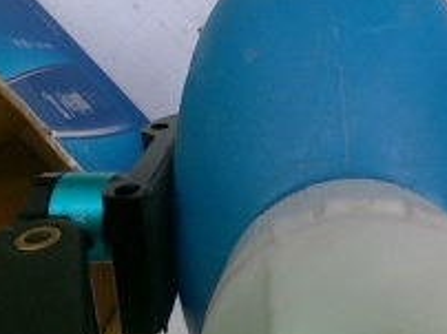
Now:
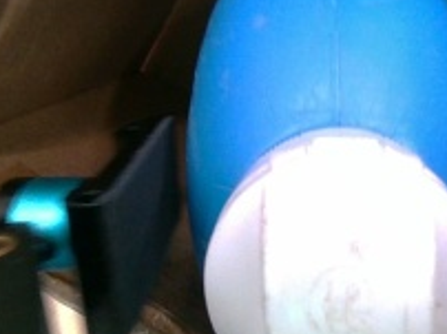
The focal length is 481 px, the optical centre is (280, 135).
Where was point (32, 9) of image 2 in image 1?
out of view
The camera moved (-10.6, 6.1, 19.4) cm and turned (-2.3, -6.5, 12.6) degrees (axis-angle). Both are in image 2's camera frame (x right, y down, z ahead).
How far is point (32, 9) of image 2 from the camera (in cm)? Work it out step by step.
Match in image 1: out of view, so can't triangulate
Depth ~ 9.6 cm
